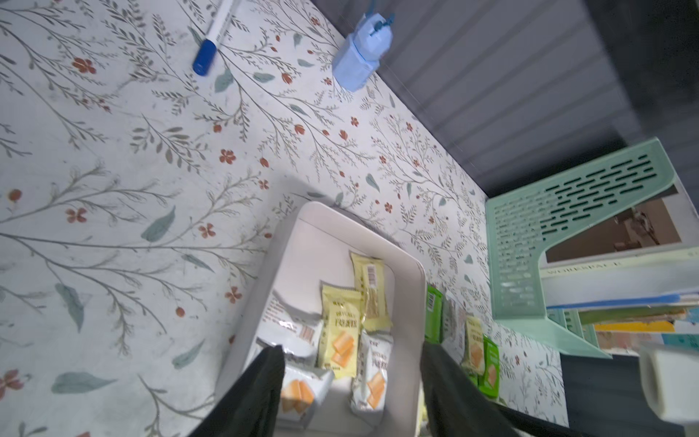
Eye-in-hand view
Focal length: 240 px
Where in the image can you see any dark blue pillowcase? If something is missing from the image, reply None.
None
Looking at this photo, what's the depth of the white packet @ (x=299, y=393)? No need to be exact. Say it as you would aloud. If something is missing from the image, reply None.
two hundred fourteen millimetres
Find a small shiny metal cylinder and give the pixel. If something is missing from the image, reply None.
None
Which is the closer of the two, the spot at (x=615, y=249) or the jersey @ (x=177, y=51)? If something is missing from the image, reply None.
None
